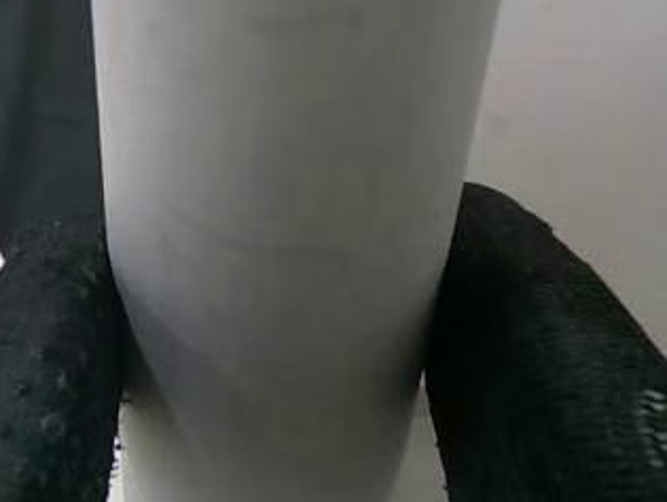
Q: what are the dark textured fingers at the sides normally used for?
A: they're used for gripping and holding things.
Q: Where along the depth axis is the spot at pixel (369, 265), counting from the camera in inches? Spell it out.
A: Three inches
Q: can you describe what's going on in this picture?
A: a smooth, pale grey or white object with a rounded shape fills the middle of the view. dark, textured gripper fingers sit on either side of it, seemingly holding it. the background is plain, dark on the left and light on the right.
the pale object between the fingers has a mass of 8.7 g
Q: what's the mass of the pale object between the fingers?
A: 8.7 g
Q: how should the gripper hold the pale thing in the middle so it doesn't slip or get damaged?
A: firmly but gently, from both sides
